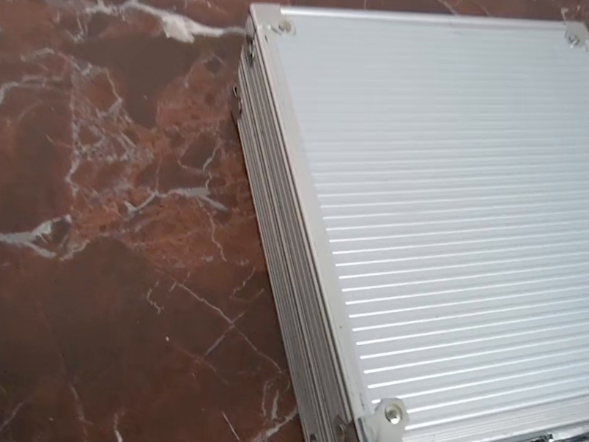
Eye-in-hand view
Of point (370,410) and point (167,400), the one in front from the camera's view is point (370,410).
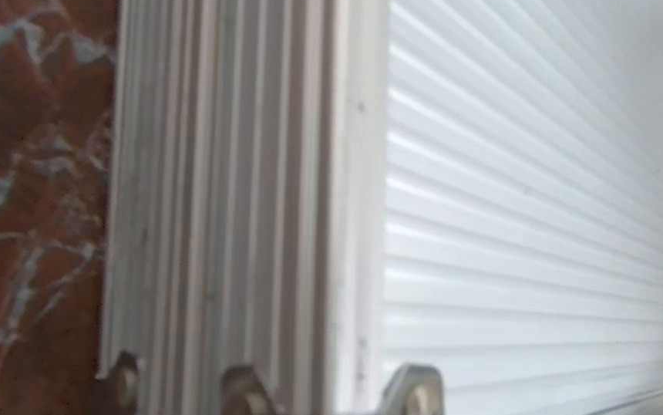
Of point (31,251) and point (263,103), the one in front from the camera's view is point (263,103).
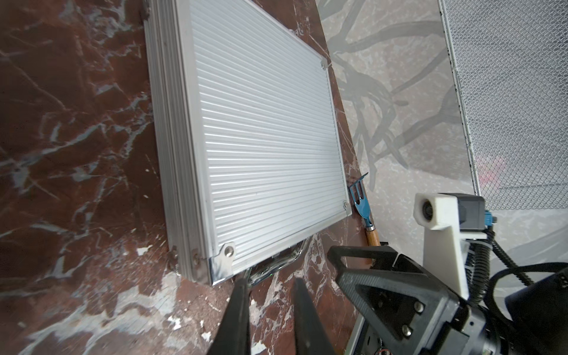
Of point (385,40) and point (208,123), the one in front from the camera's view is point (208,123).
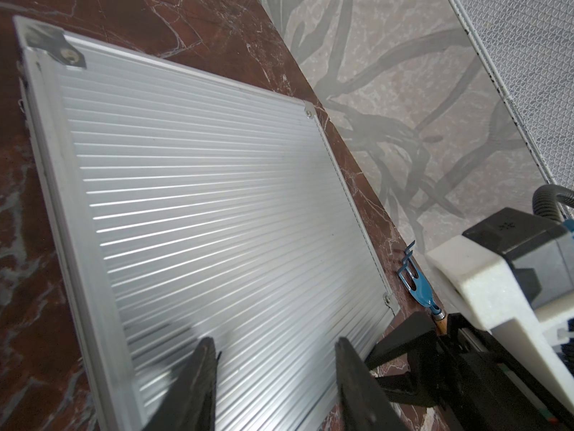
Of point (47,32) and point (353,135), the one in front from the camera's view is point (47,32).
